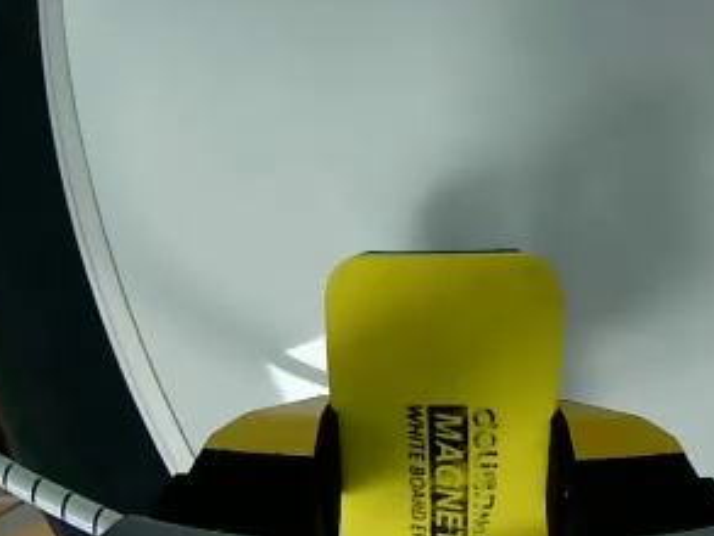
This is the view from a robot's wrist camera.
the surface at (500,310) distance from viewpoint - 3.7 inches.
the surface at (615,227) distance from viewpoint - 6.2 inches.
the surface at (169,261) distance from viewpoint - 7.7 inches.
the surface at (656,317) distance from viewpoint - 6.2 inches.
